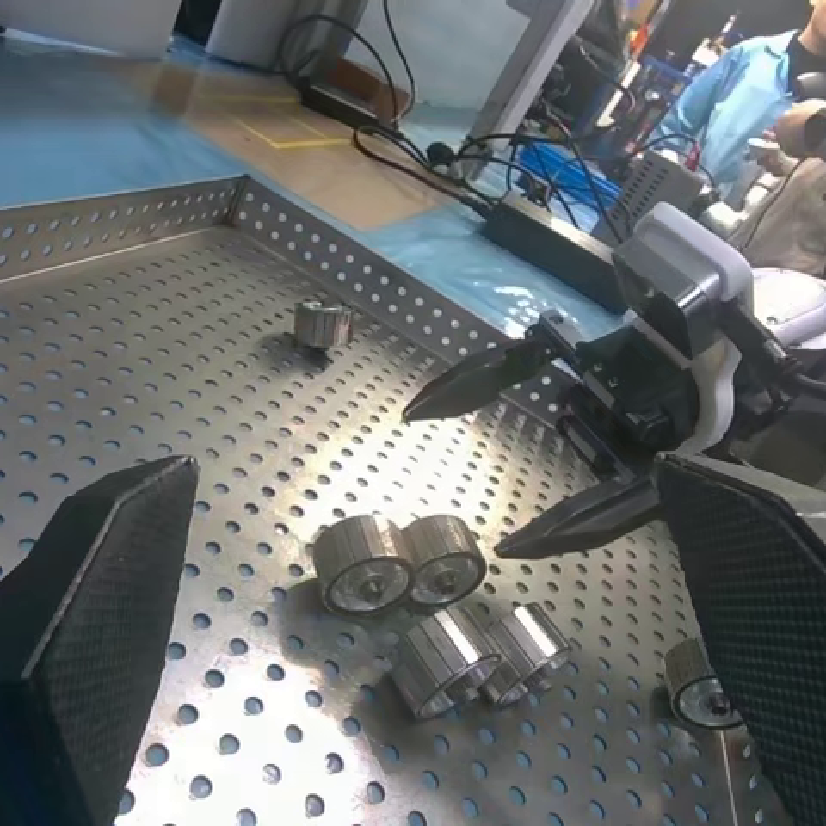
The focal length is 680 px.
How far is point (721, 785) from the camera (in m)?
0.260
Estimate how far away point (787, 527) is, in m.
0.072
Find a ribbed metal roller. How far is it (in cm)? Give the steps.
Position in the image: (444, 658)
Edges: (401, 692), (482, 634)
Size in the image = sqrt((482 - 401)**2 + (692 - 634)**2) = 100 px
Physical size ~ 3.3 cm
Depth = focal length * physical size / size in the image = 680 * 3.3 / 100 = 22.4 cm
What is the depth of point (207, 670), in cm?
20.5
